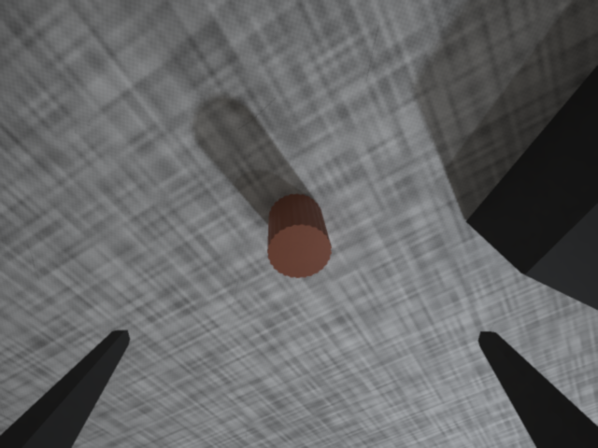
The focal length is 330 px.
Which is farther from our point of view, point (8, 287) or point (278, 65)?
point (8, 287)

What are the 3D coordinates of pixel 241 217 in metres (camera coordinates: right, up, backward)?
(-0.027, 0.003, -0.153)

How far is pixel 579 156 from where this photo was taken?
12.2cm

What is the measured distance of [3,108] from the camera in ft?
0.408

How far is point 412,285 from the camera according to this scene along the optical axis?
18.0 cm

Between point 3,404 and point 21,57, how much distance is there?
21.4cm

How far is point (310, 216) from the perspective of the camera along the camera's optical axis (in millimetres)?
133

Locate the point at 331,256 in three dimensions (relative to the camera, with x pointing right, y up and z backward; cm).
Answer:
(1.6, -1.6, -16.7)

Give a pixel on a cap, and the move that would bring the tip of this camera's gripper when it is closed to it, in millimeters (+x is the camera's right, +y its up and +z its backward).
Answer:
[297, 236], offset (-2, 26, -35)

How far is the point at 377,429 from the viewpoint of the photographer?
9.72 inches

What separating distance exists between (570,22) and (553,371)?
0.219m

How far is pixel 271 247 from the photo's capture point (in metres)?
0.128

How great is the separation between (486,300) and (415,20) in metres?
0.153

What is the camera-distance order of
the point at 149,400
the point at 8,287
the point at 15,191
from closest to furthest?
the point at 15,191
the point at 8,287
the point at 149,400

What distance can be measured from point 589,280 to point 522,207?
3.6 cm

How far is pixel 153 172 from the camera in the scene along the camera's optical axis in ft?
0.459

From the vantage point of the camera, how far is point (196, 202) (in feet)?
0.485

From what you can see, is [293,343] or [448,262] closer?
[448,262]
